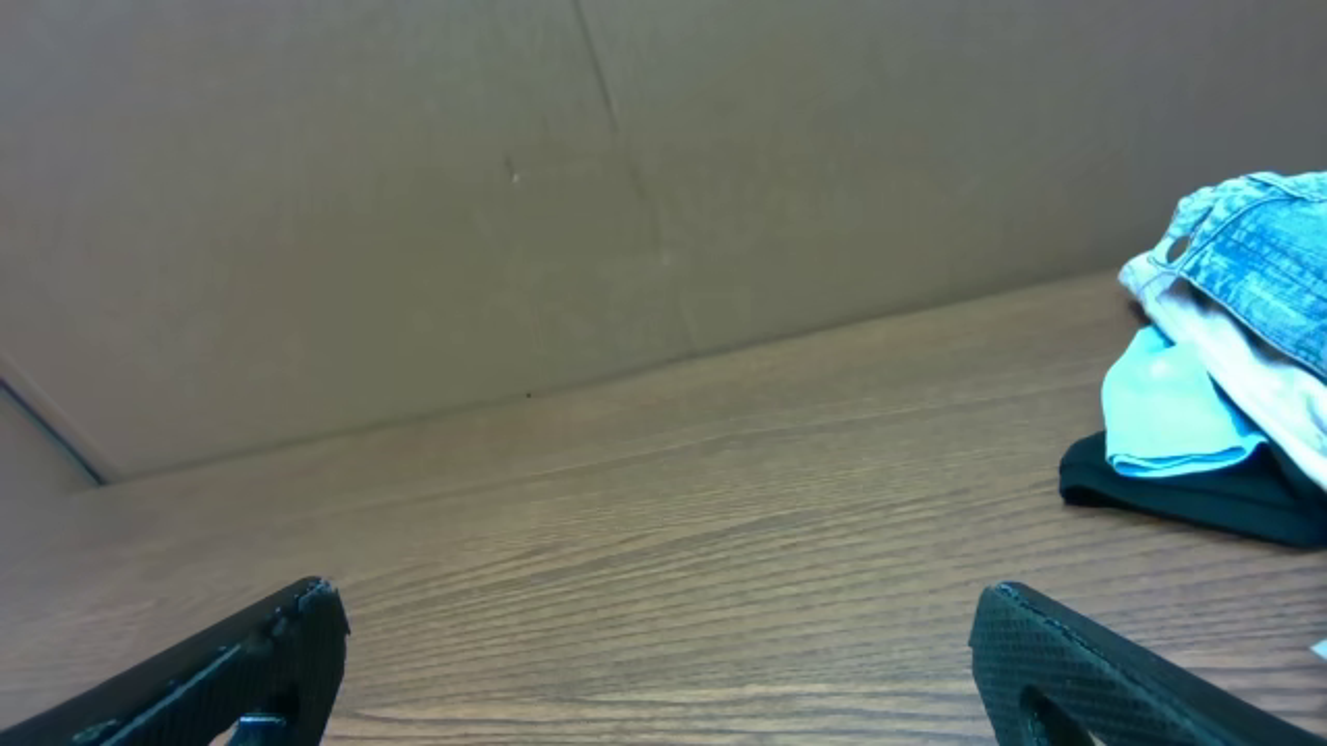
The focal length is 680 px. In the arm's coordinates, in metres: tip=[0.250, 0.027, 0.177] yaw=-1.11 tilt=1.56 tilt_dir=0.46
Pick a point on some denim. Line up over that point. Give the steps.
Denim: pixel (1251, 220)
Going straight down, the gripper lands: below the picture
Error right in the picture ≈ 0.297 m
Error up in the picture ≈ 0.282 m
Picture right, in the arm's axes = (cos(yaw), sin(yaw)) = (cos(-1.11), sin(-1.11)) = (0.445, -0.896)
Picture up, in the arm's axes = (-sin(yaw), cos(yaw)) = (0.896, 0.445)
Move = error right · picture right + error up · picture up = 0.297 · (0.445, -0.896) + 0.282 · (0.896, 0.445) = (0.385, -0.141) m
New position = tip + move = (0.250, 0.027) + (0.385, -0.141) = (0.635, -0.114) m
Distance to move = √(0.385² + (-0.141)²) = 0.410 m
Lined up already (within 0.02 m)? 0.410 ≥ 0.02, so no
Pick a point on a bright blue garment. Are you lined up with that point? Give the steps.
Bright blue garment: pixel (1176, 432)
Going straight down, the gripper lands: below the picture
Error right in the picture ≈ 0.210 m
Error up in the picture ≈ 0.206 m
Picture right, in the arm's axes = (cos(yaw), sin(yaw)) = (cos(-1.11), sin(-1.11)) = (0.445, -0.896)
Picture up, in the arm's axes = (-sin(yaw), cos(yaw)) = (0.896, 0.445)
Move = error right · picture right + error up · picture up = 0.210 · (0.445, -0.896) + 0.206 · (0.896, 0.445) = (0.278, -0.096) m
New position = tip + move = (0.250, 0.027) + (0.278, -0.096) = (0.528, -0.069) m
Distance to move = √(0.278² + (-0.096)²) = 0.294 m
Lined up (within 0.02 m)? 0.294 ≥ 0.02, so no
